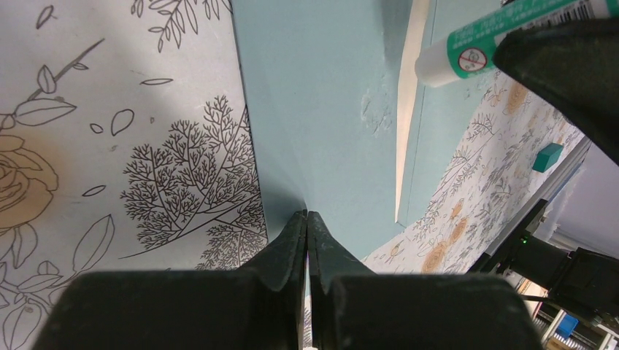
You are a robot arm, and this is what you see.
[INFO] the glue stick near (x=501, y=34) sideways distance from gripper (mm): right by 65
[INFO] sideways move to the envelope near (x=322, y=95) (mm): right by 7
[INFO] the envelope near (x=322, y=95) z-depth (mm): 130
